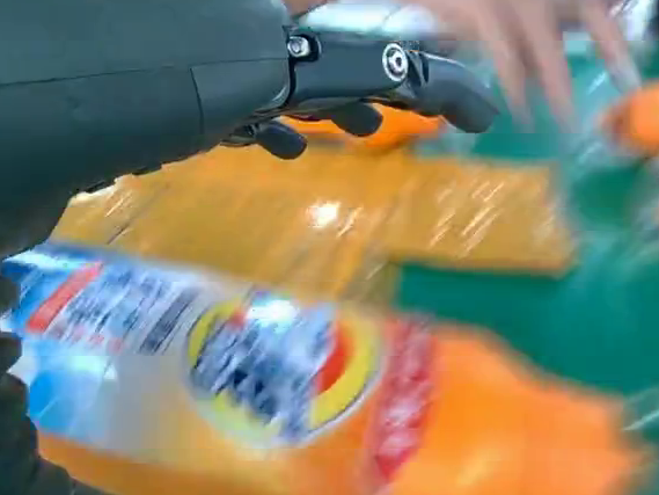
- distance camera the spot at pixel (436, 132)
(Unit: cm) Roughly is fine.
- 44 cm
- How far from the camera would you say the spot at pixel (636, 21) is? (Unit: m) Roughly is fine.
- 0.66 m
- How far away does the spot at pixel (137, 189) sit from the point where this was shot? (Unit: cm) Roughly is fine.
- 39 cm
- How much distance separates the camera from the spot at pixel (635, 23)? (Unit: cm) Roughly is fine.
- 66 cm
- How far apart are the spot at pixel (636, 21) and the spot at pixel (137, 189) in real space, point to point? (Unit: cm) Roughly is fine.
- 69 cm
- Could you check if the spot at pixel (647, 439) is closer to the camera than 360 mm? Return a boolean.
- True
